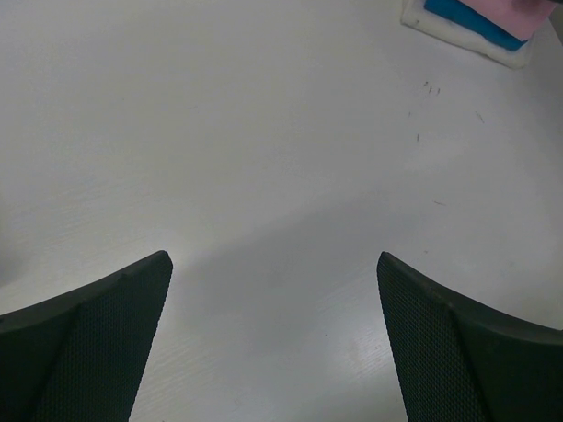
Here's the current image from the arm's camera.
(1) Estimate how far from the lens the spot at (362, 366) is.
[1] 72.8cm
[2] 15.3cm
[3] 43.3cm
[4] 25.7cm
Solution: 3
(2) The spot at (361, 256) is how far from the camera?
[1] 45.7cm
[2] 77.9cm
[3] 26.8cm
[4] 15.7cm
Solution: 1
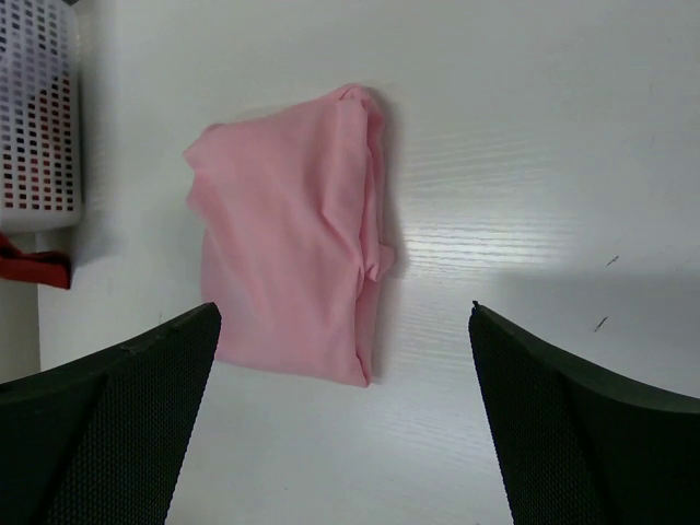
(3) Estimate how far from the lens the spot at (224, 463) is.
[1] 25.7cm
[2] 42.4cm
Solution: 2
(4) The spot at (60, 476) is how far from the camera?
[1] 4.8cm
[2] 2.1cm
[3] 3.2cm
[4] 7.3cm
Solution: 4
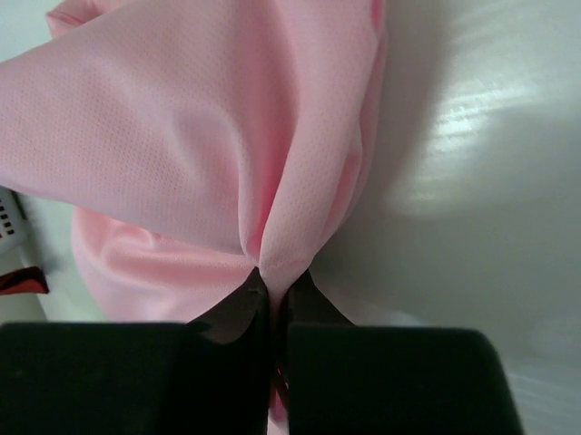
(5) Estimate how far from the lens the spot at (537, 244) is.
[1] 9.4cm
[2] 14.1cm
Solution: 1
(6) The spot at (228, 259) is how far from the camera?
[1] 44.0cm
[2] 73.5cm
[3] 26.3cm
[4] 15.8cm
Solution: 4
